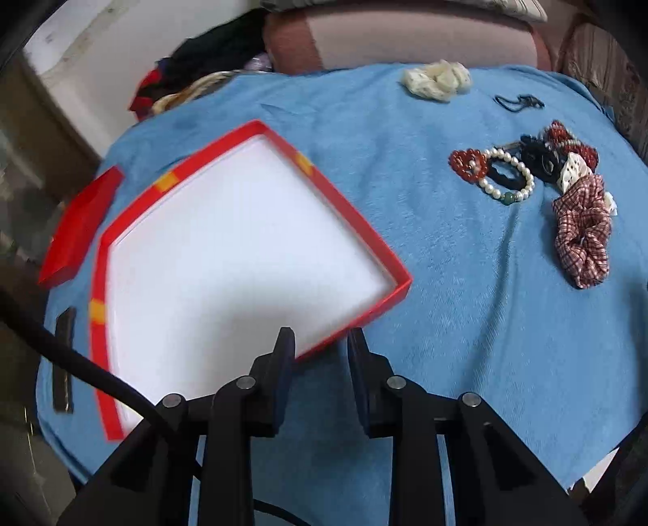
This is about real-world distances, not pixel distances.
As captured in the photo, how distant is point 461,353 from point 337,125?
0.273m

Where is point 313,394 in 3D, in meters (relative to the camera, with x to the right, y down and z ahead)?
(-0.005, 0.076, 0.138)

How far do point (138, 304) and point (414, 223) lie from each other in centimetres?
26.4

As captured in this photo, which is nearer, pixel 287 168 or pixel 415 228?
pixel 415 228

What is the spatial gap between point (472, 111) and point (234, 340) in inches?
15.42

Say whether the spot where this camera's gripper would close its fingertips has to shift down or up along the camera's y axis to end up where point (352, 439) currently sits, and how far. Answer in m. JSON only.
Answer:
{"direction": "down", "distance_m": 0.065}

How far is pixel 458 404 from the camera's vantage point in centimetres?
6.5

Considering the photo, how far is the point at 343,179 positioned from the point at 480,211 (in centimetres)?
12.6

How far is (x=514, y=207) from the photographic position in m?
0.171

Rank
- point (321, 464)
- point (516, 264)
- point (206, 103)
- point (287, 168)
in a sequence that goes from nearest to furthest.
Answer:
point (321, 464)
point (516, 264)
point (287, 168)
point (206, 103)

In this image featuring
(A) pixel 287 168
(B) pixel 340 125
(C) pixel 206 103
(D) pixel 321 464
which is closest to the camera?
(D) pixel 321 464

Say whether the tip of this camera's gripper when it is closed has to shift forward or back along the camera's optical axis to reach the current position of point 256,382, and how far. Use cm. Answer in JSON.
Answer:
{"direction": "back", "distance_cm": 5.4}

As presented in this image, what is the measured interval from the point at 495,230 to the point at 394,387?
16.6 centimetres

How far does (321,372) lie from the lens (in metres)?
0.144

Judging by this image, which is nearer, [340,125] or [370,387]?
[370,387]

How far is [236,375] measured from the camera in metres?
0.149

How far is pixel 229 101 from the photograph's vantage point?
369 mm

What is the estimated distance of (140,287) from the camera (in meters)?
0.204

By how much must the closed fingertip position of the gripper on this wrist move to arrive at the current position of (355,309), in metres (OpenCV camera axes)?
(0.021, -0.010, 0.027)

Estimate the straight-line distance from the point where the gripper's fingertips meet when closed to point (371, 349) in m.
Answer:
0.037

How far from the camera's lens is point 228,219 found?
0.215 metres

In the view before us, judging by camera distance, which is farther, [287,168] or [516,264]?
[287,168]

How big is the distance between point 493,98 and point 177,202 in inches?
19.04

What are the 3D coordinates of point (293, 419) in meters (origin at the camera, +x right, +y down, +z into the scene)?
(-0.018, 0.092, 0.133)

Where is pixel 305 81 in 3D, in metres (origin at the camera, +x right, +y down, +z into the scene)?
(-0.032, -0.364, 0.376)

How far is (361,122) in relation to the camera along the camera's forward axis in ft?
0.847

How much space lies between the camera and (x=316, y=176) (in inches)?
7.92
